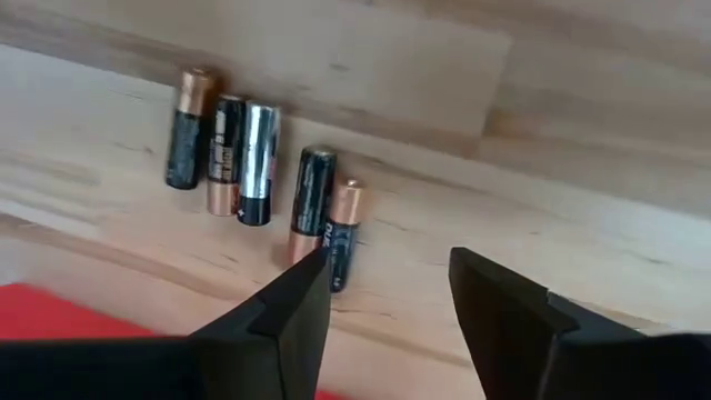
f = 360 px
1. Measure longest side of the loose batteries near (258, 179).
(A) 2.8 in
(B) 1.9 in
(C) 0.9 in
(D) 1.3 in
(B)
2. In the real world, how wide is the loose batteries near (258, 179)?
0.5 in
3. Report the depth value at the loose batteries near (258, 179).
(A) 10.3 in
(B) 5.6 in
(B)
